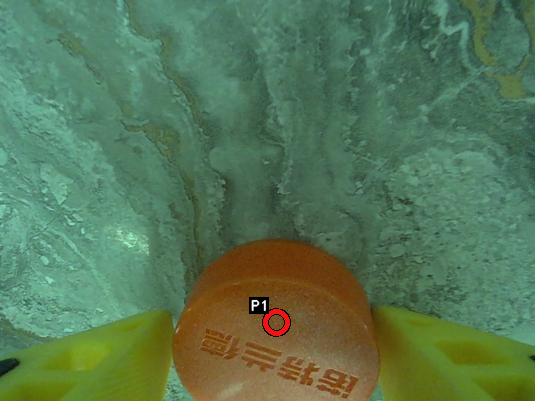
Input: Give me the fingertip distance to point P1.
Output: Around 22 mm
